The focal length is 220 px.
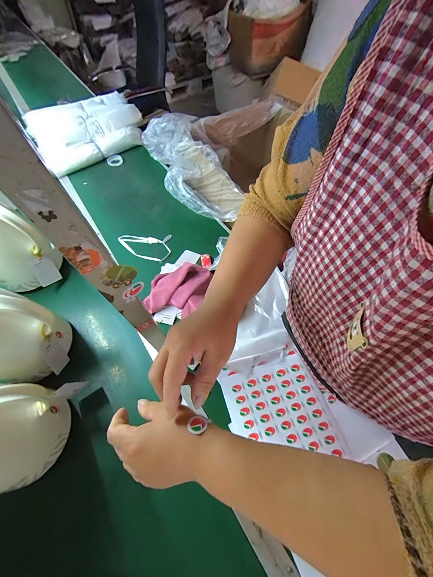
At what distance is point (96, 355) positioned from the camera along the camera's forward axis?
531 mm

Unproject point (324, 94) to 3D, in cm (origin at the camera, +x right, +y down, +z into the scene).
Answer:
(10.4, -18.8, 21.8)

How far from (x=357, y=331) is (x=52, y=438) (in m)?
0.52

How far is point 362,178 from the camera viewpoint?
19.5 cm

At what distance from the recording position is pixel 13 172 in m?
0.13

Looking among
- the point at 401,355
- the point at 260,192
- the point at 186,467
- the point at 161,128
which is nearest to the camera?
the point at 401,355

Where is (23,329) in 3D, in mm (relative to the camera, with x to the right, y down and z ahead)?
(-346, 74, 403)

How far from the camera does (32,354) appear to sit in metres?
0.43

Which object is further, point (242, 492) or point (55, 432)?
point (55, 432)

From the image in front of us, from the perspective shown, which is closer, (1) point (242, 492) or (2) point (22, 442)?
(1) point (242, 492)

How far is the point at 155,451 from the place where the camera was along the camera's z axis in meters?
0.22

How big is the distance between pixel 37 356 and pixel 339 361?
1.724 feet

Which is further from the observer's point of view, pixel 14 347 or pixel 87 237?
pixel 14 347

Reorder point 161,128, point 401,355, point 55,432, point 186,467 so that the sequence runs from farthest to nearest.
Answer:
point 161,128
point 55,432
point 186,467
point 401,355

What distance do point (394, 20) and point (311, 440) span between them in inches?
20.82

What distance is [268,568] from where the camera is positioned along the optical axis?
341 millimetres

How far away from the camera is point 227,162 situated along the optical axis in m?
1.01

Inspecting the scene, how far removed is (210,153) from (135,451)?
2.559 feet

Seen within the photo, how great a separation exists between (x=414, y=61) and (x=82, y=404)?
648 millimetres

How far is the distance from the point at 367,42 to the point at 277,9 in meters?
2.69

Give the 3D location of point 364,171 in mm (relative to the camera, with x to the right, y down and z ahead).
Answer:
(126, -100, 192)

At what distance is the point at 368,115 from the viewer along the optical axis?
0.18 metres

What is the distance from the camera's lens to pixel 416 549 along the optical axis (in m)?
0.16
